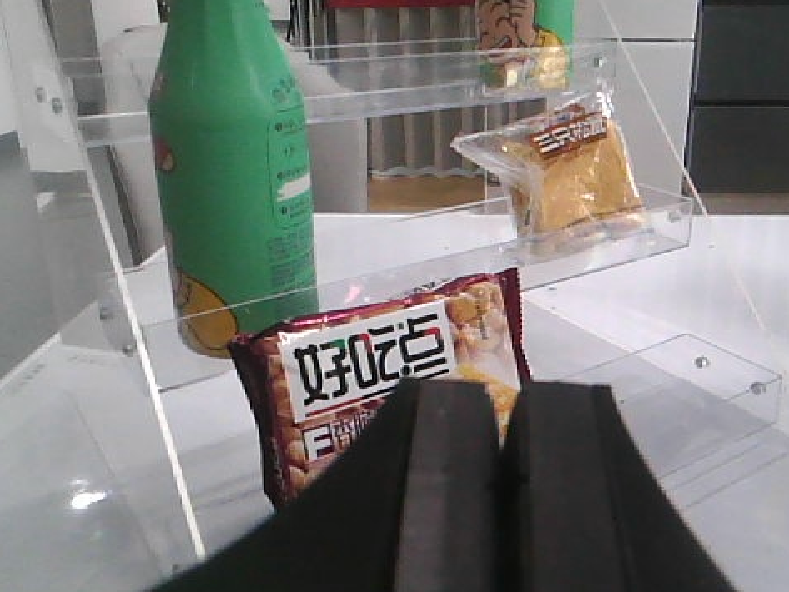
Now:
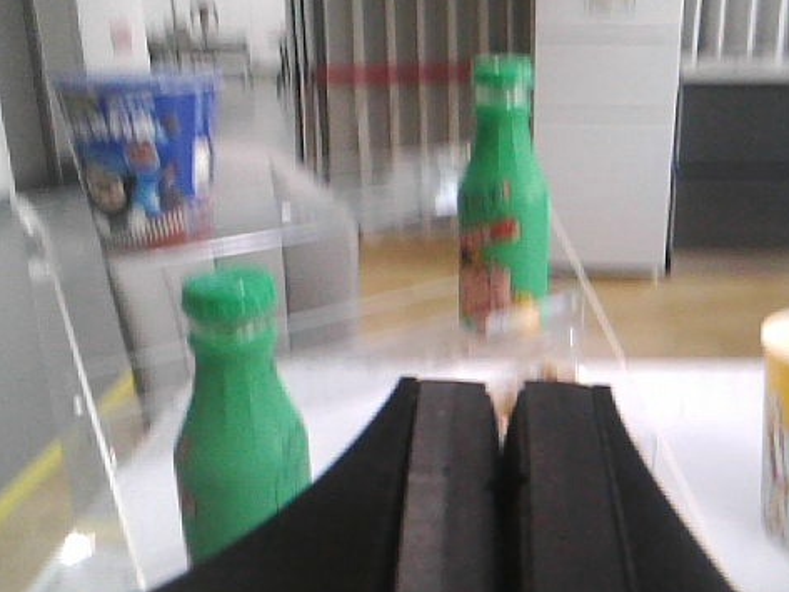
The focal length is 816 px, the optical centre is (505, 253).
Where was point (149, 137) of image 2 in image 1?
out of view
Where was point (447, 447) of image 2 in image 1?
on the gripper
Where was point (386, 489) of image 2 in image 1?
on the gripper
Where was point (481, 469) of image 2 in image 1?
on the gripper
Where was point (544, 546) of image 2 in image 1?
on the gripper
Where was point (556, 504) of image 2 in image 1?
on the gripper
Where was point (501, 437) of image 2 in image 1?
on the gripper
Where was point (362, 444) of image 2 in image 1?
on the gripper
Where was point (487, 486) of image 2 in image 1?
on the gripper
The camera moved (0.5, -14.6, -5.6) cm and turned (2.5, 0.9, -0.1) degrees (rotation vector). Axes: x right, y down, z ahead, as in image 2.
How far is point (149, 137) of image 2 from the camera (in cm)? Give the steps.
Match in image 1: out of view, so can't triangulate
Depth by eye ≈ 47.3 cm
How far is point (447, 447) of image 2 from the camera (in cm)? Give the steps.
Match in image 1: it moves with the camera, so can't triangulate
Depth by eye ≈ 9.7 cm
